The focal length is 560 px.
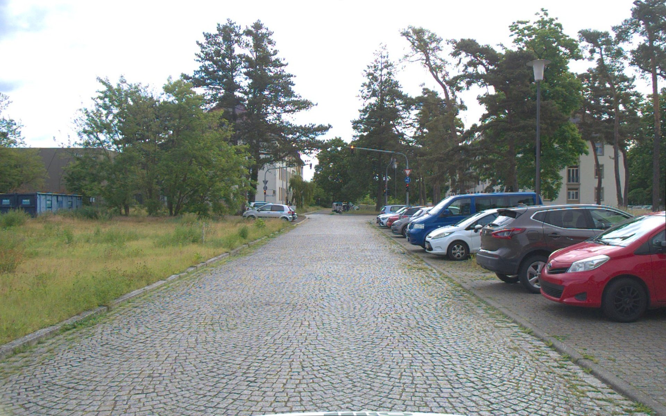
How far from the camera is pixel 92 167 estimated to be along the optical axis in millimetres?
39931

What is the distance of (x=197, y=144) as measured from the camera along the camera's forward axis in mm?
39172

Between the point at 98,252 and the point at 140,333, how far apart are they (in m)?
10.3

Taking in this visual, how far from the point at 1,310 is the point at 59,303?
889 millimetres

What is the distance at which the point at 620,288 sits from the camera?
7681mm

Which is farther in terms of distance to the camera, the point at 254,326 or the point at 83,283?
the point at 83,283

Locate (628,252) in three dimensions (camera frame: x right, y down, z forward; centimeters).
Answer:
(403, 63, 781)

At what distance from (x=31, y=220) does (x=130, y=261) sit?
19.5 metres

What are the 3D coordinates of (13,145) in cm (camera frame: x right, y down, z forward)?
(-3898, -675, 6708)

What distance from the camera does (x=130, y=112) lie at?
4335 cm

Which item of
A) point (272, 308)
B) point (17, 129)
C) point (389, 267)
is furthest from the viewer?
point (17, 129)

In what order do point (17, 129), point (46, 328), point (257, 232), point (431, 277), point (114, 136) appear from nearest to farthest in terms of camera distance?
point (46, 328) → point (431, 277) → point (257, 232) → point (114, 136) → point (17, 129)

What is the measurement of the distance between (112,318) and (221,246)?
10.7 m

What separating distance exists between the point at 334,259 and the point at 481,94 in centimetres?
3001

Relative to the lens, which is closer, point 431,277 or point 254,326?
point 254,326

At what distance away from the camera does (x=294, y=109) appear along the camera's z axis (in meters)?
64.0

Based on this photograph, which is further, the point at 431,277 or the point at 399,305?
the point at 431,277

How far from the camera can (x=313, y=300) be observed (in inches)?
359

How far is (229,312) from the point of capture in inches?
321

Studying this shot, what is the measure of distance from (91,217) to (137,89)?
9058 mm

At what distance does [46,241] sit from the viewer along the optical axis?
19971 mm

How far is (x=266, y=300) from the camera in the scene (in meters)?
8.97

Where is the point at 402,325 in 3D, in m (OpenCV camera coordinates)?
(0.84, 1.50, 7.27)
